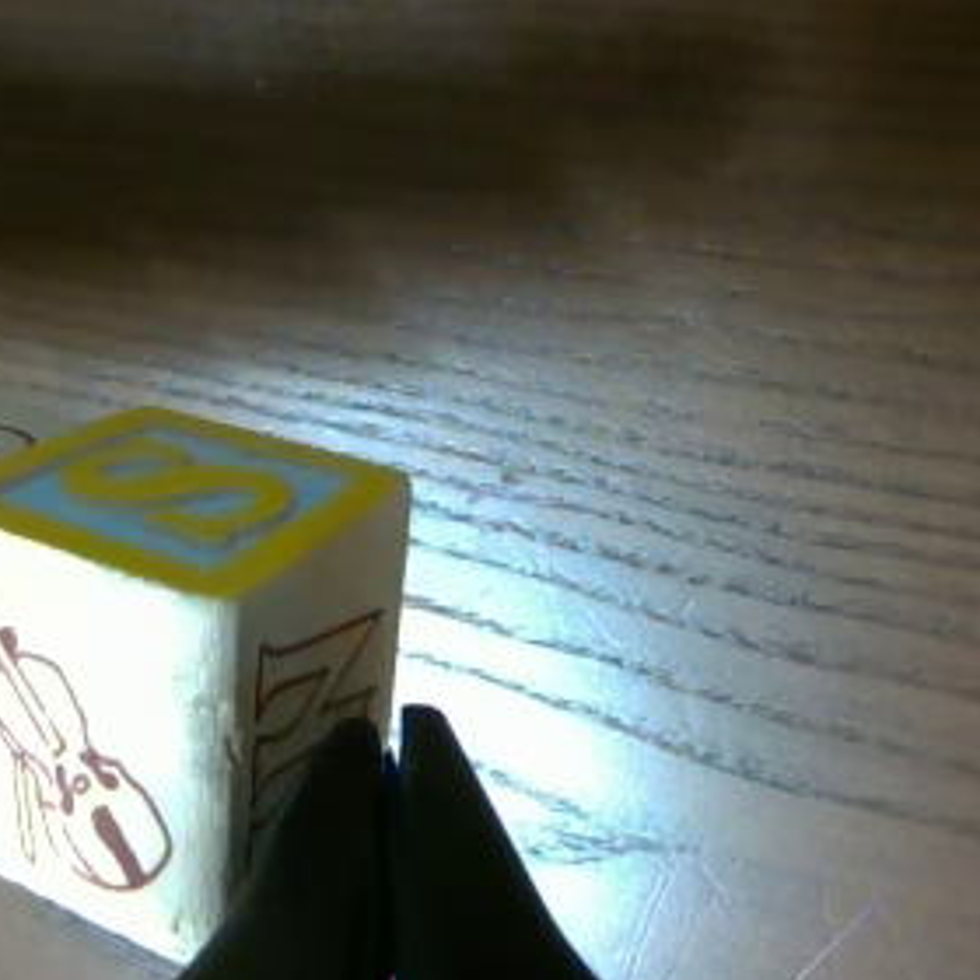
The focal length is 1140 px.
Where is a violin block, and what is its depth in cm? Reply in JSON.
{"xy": [162, 565], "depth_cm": 8.3}
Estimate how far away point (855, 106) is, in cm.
13.6
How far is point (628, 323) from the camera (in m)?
0.150
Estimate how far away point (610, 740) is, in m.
0.165
